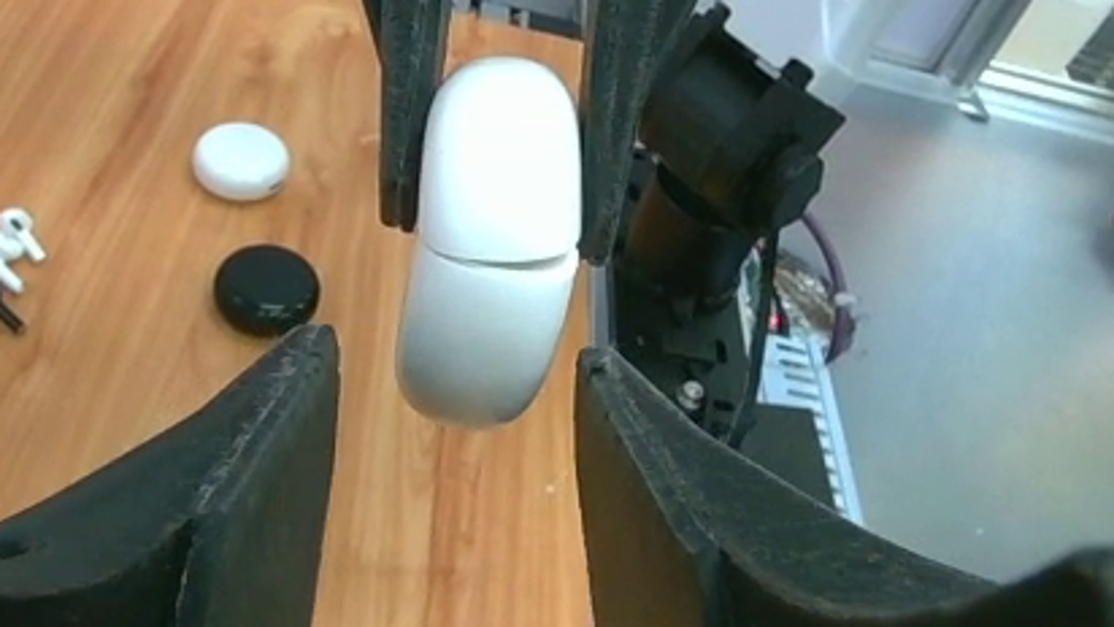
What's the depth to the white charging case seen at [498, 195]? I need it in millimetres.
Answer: 124 millimetres
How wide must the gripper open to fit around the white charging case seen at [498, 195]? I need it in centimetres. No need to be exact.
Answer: 2 centimetres
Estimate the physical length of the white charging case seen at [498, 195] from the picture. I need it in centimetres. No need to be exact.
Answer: 5 centimetres
